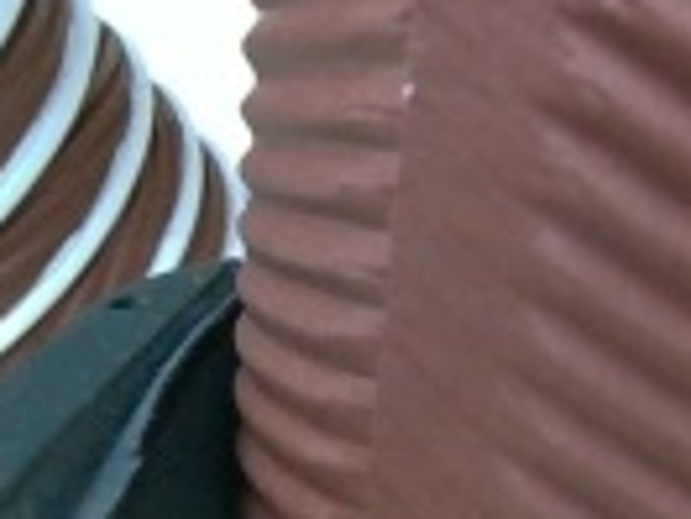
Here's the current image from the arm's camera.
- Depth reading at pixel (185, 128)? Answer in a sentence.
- The estimated depth of pixel (185, 128) from the camera is 0.203m.
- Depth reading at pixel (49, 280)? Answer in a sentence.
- The estimated depth of pixel (49, 280) from the camera is 0.171m.
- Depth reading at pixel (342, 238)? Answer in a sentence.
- The estimated depth of pixel (342, 238) from the camera is 0.064m.
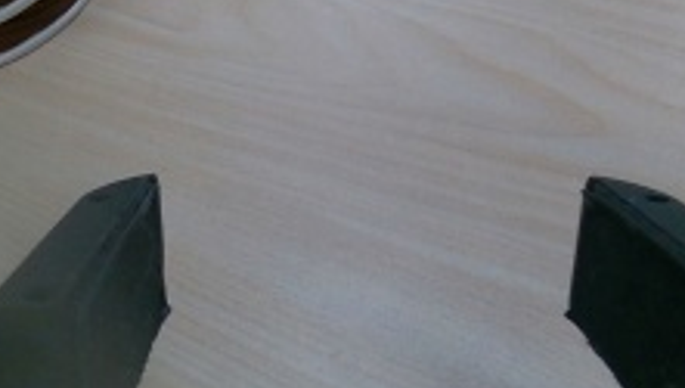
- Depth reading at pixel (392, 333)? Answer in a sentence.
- The estimated depth of pixel (392, 333) from the camera is 0.148m.
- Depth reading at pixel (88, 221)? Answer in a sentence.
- The estimated depth of pixel (88, 221) from the camera is 0.084m.
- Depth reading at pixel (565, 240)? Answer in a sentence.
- The estimated depth of pixel (565, 240) from the camera is 0.156m.
